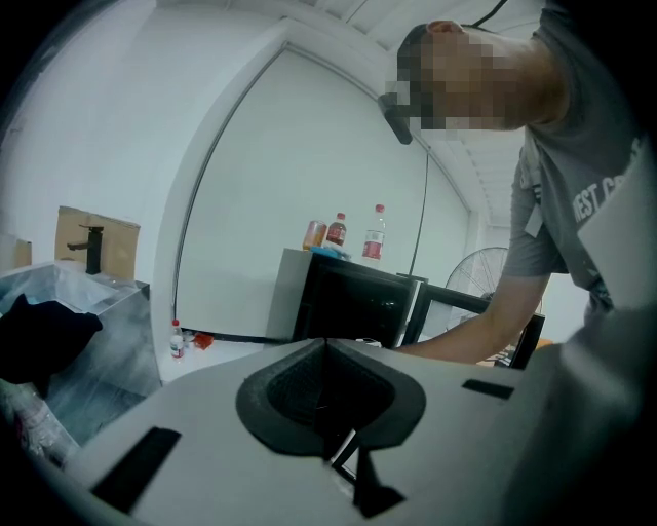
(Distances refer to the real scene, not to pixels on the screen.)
**Question:** How far is pixel column 217, row 200 away from pixel column 398, row 242?
**Answer:** 124.7 cm.

**Question:** Is pixel column 217, row 200 or pixel column 441, row 278 the nearer one?
**Answer:** Pixel column 217, row 200.

**Question:** Which object has the greater depth, pixel column 398, row 242 or pixel column 349, row 208?
**Answer:** Pixel column 398, row 242.

